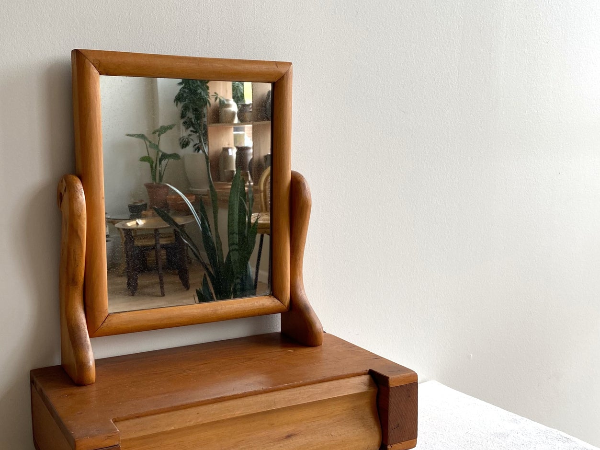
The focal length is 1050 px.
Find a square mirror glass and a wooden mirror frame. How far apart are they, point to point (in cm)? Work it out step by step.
Square mirror glass: at (186, 189), depth ≈ 107.4 cm
Wooden mirror frame: at (94, 184), depth ≈ 102.0 cm
Gap across the image ≈ 8.6 cm
Depth gap = 107.4 − 102.0 = 5.4 cm
Straight-line distance = √(gap across the image² + depth gap²) = √(8.6² + 5.4²) = 10.2 cm
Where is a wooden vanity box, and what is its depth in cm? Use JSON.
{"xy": [203, 383], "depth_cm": 100.2}
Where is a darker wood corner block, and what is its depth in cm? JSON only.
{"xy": [396, 409], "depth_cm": 104.3}
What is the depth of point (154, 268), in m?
1.071
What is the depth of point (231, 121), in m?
1.089
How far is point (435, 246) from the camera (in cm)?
129.4
